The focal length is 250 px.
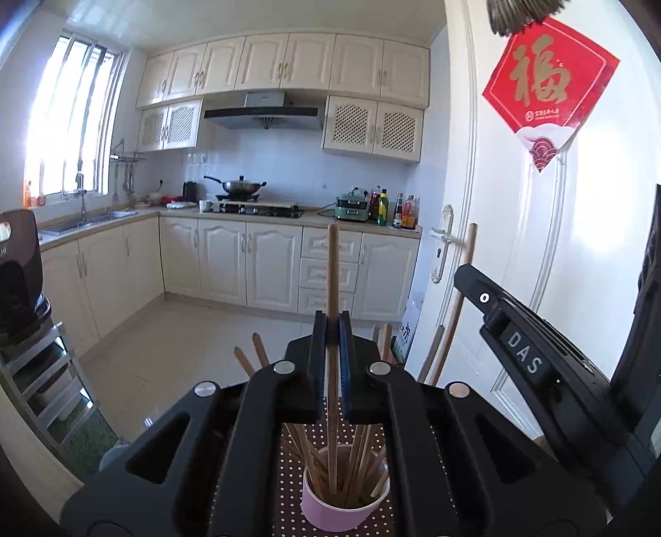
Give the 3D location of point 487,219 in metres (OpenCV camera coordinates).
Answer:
(0.368, -0.086, 0.519)

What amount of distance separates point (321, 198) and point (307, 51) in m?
1.181

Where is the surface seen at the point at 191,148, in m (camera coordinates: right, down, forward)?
(-1.147, -0.877, 1.727)

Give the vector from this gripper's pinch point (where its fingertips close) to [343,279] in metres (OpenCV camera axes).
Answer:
(0.081, 0.123, 1.563)

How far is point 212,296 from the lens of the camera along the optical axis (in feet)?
5.797

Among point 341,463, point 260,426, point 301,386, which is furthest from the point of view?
point 341,463

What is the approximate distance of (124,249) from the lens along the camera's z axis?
48.38 inches

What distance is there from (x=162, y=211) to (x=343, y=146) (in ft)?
4.704

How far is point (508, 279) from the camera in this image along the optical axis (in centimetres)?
43.5

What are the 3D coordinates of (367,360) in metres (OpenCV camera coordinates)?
(0.014, 0.040, 0.092)

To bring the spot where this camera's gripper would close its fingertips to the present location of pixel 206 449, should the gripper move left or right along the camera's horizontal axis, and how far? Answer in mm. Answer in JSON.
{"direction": "left", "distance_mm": 34}

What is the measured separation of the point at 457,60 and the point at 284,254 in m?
1.444

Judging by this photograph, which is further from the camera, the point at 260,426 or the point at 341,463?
the point at 341,463

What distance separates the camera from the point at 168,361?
1150 millimetres

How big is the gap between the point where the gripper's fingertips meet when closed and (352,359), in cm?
4.1

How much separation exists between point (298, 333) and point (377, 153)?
1358 mm

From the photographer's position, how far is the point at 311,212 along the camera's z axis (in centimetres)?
195.6

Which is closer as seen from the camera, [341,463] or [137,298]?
[341,463]

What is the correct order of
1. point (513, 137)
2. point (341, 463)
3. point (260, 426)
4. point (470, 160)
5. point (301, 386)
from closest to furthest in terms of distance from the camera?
1. point (260, 426)
2. point (301, 386)
3. point (341, 463)
4. point (513, 137)
5. point (470, 160)

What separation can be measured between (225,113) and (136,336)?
1.627 meters

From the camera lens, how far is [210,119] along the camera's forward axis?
149.3 cm

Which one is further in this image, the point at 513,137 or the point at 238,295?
the point at 238,295

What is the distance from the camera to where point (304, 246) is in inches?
64.59

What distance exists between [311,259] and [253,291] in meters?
0.484

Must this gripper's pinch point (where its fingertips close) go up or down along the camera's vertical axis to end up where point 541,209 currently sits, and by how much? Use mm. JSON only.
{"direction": "up", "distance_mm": 120}

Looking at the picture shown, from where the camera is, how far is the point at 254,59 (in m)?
1.387

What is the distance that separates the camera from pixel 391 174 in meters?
1.927
